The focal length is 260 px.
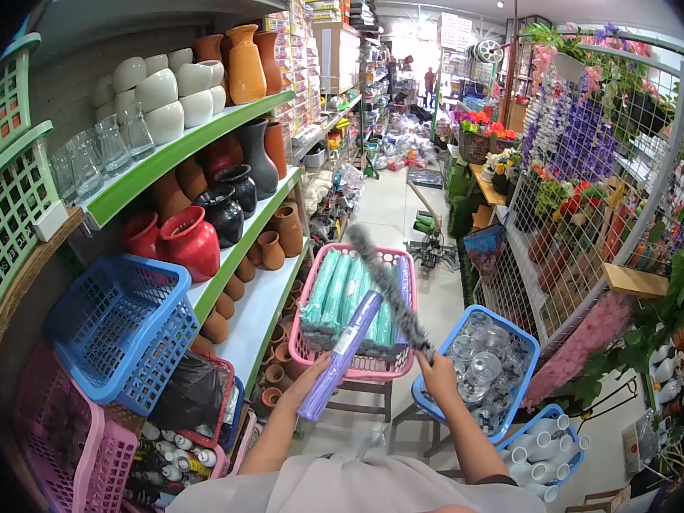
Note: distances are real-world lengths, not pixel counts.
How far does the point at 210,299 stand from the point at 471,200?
2472mm

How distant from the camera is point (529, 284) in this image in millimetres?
972

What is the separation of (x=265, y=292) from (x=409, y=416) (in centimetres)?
89.1

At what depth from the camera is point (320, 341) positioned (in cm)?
72.2

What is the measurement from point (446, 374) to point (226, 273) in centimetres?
59.3

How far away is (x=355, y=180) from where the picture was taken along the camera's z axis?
230.8 centimetres

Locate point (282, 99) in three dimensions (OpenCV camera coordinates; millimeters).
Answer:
(-212, -549, 784)

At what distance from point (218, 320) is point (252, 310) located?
0.192m

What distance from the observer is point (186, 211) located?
1.880 feet

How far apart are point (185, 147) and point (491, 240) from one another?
151.0 centimetres

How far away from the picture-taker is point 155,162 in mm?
356

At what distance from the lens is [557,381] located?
602mm

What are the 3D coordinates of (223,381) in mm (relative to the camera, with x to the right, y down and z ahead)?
(-351, 368, 653)

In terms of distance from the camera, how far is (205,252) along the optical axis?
0.556 meters

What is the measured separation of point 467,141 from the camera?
1.814 metres

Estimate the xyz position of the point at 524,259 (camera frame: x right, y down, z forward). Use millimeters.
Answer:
(920, 18, 1089)

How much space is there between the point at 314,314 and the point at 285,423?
0.329m

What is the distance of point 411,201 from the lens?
108.85 inches
